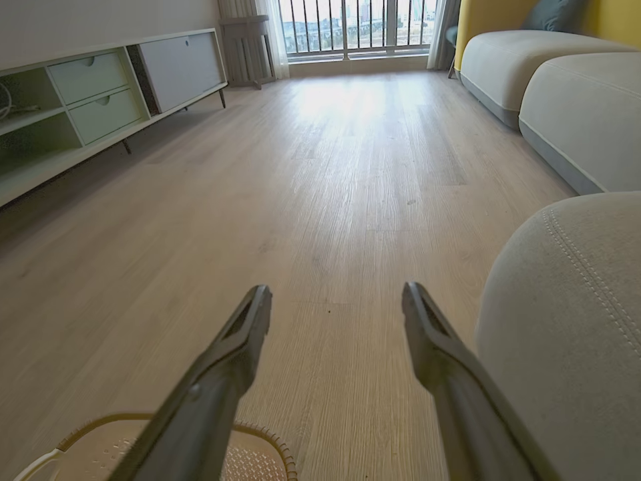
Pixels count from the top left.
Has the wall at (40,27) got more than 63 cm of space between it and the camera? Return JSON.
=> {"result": true}
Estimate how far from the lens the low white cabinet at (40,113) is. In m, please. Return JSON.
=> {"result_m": 1.182}
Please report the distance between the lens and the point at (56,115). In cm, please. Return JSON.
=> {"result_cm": 126.7}
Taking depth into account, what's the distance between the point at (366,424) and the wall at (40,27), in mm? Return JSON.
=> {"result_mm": 2124}
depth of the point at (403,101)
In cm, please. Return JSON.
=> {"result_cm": 221.2}
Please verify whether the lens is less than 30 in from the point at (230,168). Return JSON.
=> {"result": false}
